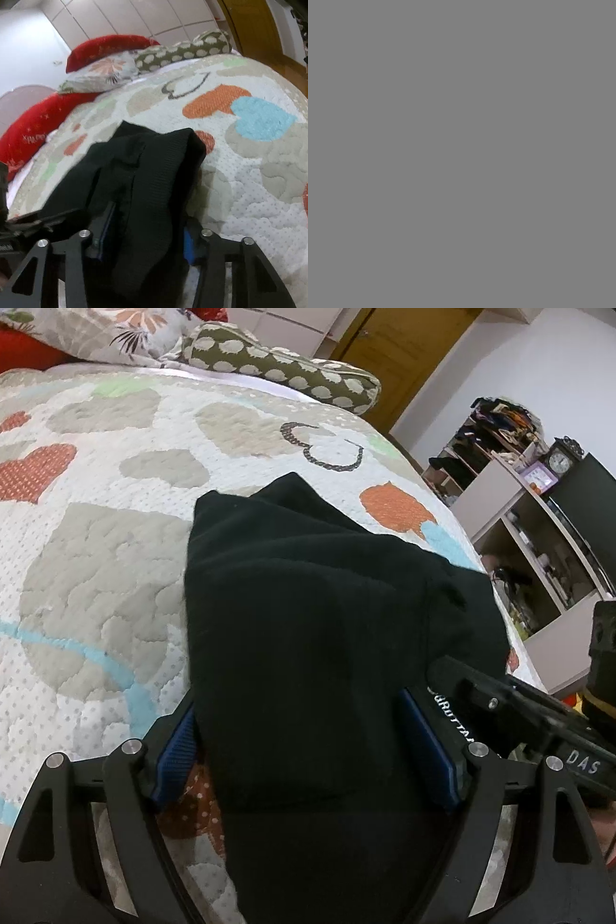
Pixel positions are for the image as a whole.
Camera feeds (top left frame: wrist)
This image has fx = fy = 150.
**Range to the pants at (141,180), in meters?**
0.113 meters or so.

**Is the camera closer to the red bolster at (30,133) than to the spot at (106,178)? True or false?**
false

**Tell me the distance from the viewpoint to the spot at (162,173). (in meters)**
Depth: 0.108 meters.

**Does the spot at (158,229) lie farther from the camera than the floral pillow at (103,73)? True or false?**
false

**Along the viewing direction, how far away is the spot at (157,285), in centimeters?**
Roughly 7.1 centimeters from the viewpoint.

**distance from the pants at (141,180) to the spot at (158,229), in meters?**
About 0.041 meters, straight-line.

